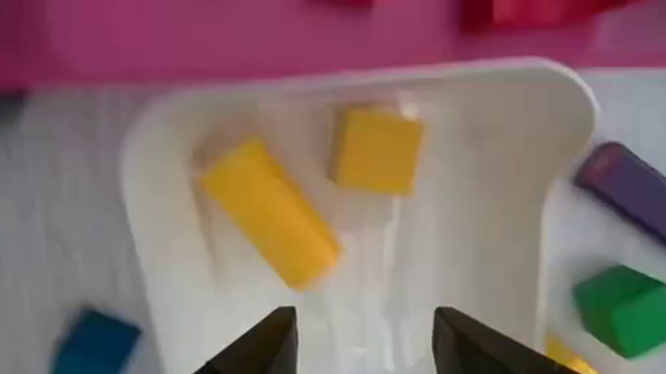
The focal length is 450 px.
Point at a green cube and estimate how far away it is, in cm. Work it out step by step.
Position in the image: (627, 309)
Edges: (606, 267), (648, 351)
Apparent span = √((648 - 606)² + (351 - 267)²) = 94 px
Physical span ≈ 4.4 cm
Depth = focal length × physical span / apparent span = 450 × 4.4 / 94 = 21.1 cm
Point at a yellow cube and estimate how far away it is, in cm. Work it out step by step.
Position in the image: (377, 148)
Edges: (335, 142), (419, 157)
Apparent span = √((419 - 335)² + (157 - 142)²) = 85 px
Physical span ≈ 3.4 cm
Depth = focal length × physical span / apparent span = 450 × 3.4 / 85 = 18.0 cm
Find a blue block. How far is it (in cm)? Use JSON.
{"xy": [90, 363], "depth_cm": 20.2}
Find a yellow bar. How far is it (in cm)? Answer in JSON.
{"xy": [270, 211], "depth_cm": 18.0}
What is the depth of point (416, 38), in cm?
19.1
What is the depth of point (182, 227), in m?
0.209
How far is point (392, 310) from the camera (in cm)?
22.6
